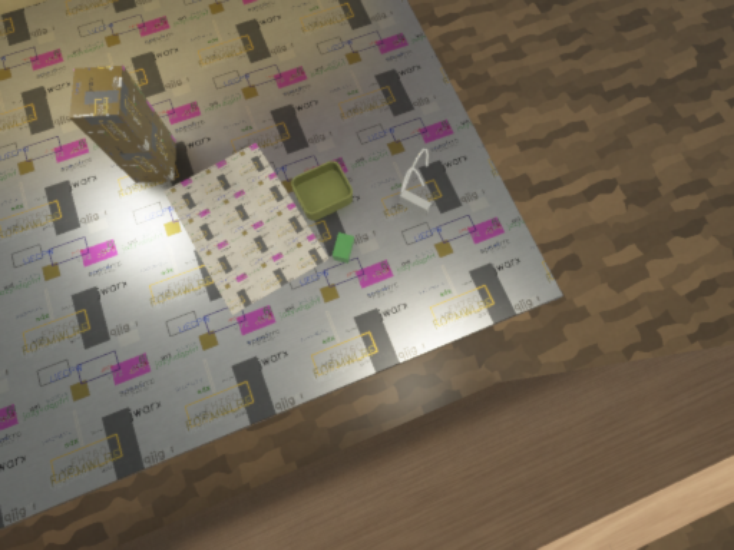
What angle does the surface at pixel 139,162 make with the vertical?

approx. 0°

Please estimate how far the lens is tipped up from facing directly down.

approx. 15°

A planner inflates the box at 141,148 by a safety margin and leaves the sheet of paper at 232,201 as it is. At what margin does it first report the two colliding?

approx. 1 cm

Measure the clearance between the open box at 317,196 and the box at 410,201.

approx. 9 cm

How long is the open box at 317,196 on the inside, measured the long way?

approx. 10 cm

